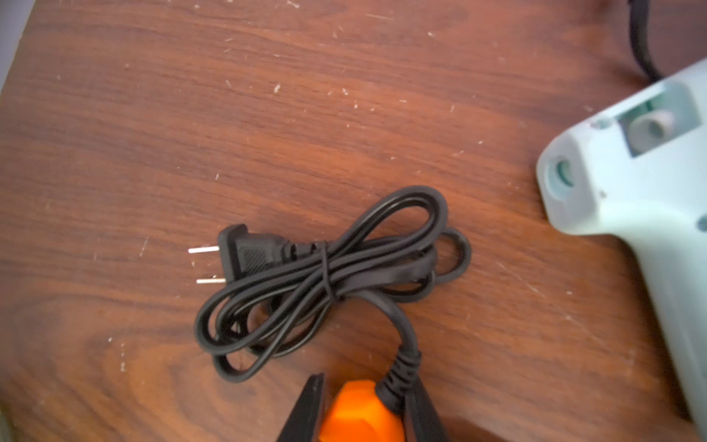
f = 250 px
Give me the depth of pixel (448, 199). 10.2 centimeters.
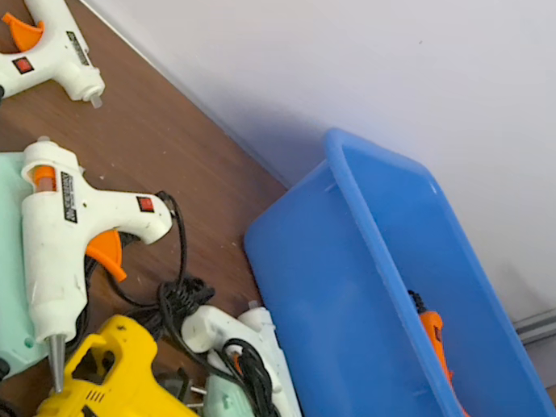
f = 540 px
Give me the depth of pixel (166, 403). 30.7 centimeters.
